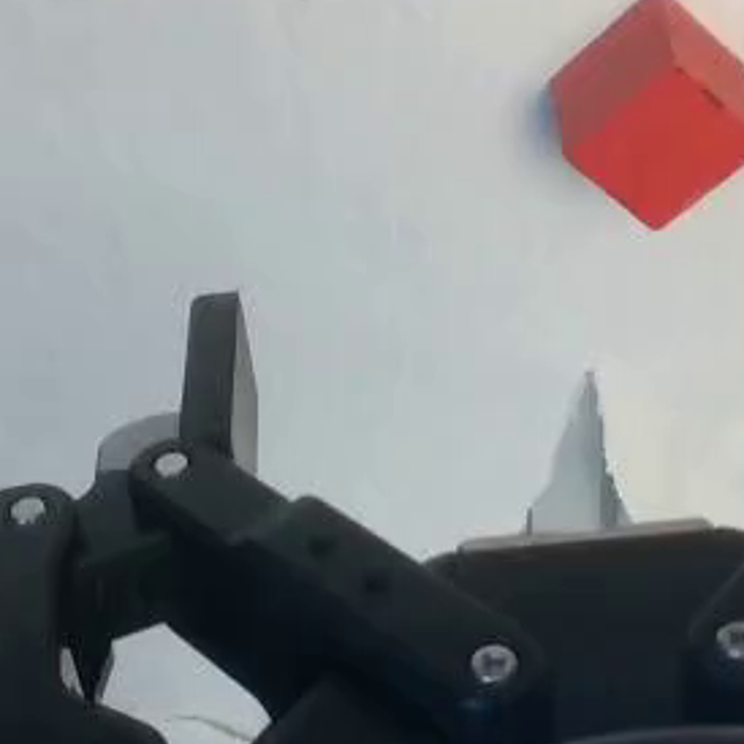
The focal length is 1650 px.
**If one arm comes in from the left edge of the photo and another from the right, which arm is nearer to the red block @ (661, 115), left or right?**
right

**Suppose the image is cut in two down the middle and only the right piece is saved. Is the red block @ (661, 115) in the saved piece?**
yes

